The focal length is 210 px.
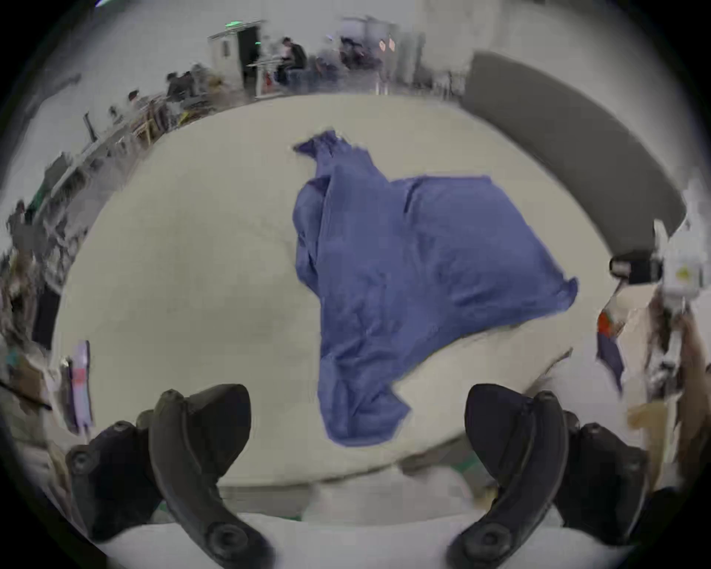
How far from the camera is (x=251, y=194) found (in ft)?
1.203

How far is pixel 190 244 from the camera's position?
0.969 feet

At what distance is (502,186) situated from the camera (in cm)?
48.7

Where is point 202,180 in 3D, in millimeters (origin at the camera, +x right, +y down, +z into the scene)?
(-390, -265, 399)

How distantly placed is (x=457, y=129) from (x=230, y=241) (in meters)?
1.032

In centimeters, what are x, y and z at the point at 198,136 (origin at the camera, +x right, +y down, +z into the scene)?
(-70.6, -67.0, 61.1)

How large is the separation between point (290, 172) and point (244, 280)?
276mm

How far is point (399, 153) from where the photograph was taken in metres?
0.498

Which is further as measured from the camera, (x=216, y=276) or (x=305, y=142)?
(x=305, y=142)

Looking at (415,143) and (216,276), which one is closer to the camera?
(216,276)

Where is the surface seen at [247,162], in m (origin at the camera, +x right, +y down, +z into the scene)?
(-0.277, -0.314, 0.437)

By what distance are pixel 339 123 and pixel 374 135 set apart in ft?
0.525

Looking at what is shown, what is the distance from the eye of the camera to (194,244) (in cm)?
29.6

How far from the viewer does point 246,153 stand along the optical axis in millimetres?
469

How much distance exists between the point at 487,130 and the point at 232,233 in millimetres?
1394

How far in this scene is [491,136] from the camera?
80.2 centimetres

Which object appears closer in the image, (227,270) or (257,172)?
(227,270)

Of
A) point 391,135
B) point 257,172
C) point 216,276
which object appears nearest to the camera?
point 216,276

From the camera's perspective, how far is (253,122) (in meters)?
0.637

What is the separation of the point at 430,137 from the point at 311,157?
1.500ft

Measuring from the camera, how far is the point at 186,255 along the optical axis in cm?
28.5

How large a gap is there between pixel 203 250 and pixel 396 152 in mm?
517

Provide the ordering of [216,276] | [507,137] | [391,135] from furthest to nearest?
1. [507,137]
2. [391,135]
3. [216,276]
